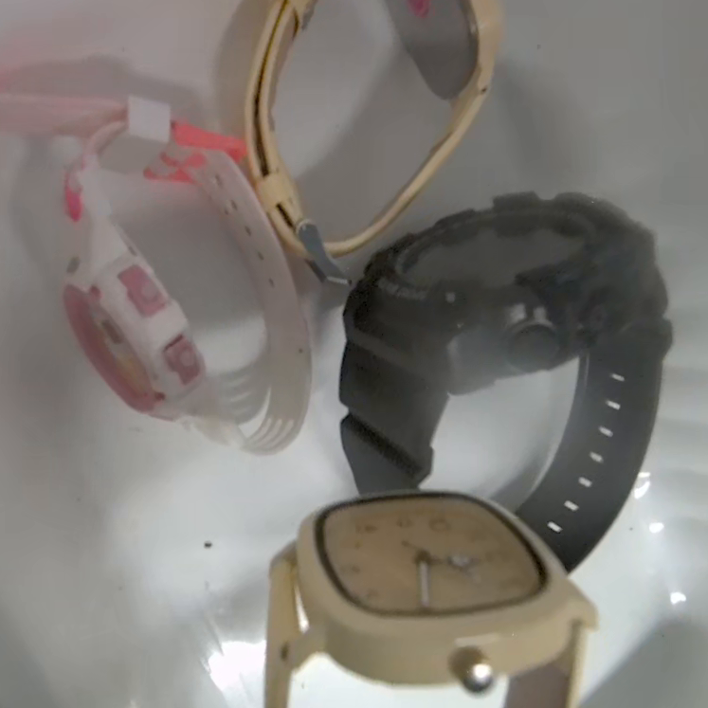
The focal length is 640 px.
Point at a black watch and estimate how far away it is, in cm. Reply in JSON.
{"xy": [525, 283], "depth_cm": 11.9}
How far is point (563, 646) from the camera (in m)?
0.079
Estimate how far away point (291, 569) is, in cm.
9.0
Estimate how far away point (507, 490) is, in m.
0.166
